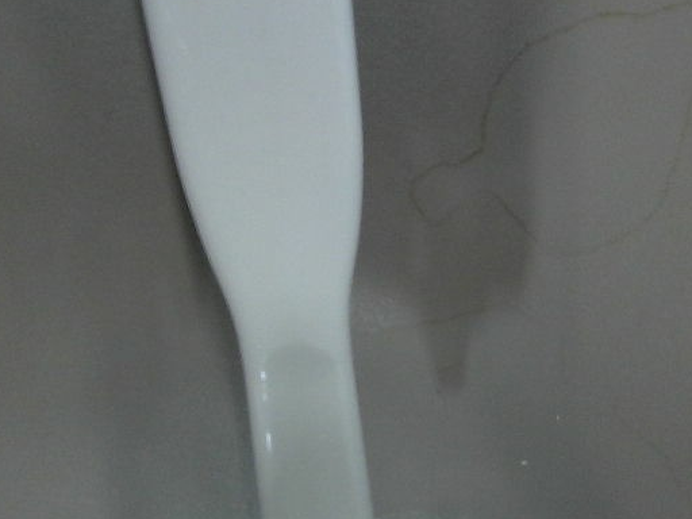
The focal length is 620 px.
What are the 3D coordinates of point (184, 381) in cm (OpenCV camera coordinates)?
(-5.0, 3.8, 19.3)

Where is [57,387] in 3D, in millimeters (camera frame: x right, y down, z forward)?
(-88, 39, 190)

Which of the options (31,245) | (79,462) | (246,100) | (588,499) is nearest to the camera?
(246,100)

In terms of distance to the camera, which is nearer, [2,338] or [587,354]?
[2,338]

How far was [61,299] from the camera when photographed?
181mm

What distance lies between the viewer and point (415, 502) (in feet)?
0.70

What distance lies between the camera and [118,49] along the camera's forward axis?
0.531 feet

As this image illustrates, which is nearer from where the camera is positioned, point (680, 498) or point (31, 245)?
point (31, 245)

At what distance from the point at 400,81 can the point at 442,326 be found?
0.07 meters

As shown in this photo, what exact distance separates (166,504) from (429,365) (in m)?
0.10

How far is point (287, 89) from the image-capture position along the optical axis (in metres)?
0.15

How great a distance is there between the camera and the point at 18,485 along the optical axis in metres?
0.20

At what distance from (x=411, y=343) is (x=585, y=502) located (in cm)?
9.0

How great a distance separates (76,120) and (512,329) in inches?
5.60

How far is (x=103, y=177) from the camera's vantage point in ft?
0.56

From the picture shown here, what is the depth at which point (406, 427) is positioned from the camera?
206mm

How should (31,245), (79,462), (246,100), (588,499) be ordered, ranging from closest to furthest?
(246,100)
(31,245)
(79,462)
(588,499)

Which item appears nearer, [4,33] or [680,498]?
[4,33]

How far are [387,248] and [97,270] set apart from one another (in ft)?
0.28

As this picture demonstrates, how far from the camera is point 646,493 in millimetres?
224

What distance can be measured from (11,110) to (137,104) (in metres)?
0.03

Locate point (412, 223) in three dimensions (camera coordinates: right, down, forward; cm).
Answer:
(2.0, -1.1, 18.4)

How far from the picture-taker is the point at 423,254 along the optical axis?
187 millimetres
